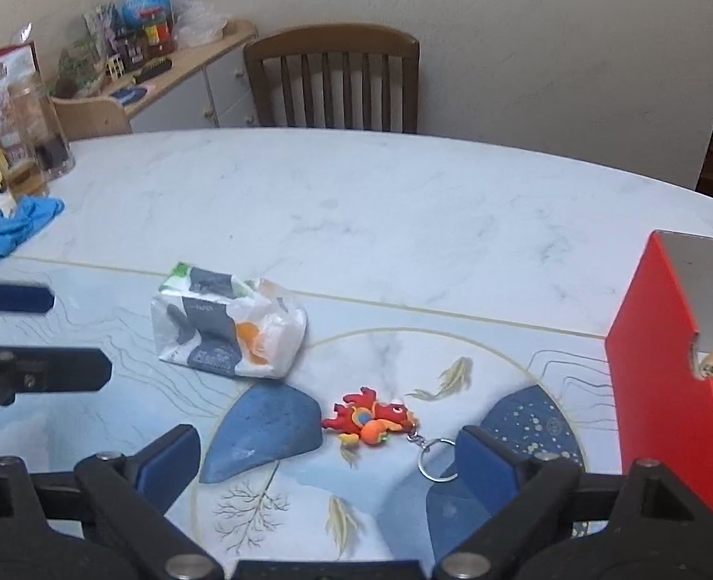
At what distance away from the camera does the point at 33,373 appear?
13.9 centimetres

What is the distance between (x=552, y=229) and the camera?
424 millimetres

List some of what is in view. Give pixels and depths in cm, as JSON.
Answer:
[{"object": "wooden chair", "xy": [334, 78], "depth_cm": 114.0}, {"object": "red box", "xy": [667, 384], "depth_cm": 21.0}]

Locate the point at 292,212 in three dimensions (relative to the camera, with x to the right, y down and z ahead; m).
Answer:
(-0.064, -0.079, 0.468)

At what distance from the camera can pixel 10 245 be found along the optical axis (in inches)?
18.64

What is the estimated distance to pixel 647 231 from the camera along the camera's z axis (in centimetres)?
41.8

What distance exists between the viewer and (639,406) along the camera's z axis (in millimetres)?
242

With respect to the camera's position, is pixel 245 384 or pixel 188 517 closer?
pixel 188 517

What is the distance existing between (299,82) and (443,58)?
38.0 cm

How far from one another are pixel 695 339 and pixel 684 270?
9.2 centimetres

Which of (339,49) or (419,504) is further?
(339,49)

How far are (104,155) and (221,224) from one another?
35.6 centimetres

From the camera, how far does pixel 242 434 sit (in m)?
0.288

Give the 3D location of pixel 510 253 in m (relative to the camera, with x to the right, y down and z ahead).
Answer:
(0.137, -0.033, 0.401)

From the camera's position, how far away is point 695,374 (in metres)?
0.184

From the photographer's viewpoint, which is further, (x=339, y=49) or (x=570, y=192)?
(x=339, y=49)

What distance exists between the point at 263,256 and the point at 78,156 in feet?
1.612

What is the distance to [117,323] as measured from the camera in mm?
371
